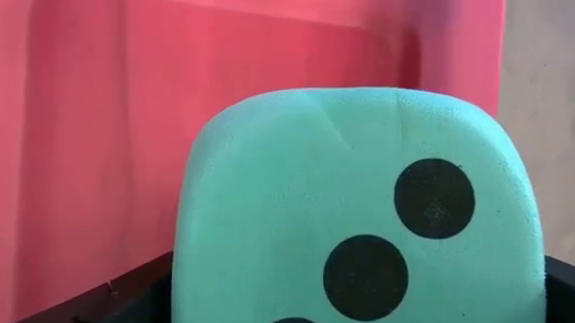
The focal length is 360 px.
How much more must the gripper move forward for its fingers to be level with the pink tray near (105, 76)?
6.9 cm
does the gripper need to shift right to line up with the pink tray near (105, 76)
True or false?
false
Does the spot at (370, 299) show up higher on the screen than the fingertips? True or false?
false
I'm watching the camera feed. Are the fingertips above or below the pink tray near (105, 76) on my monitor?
below
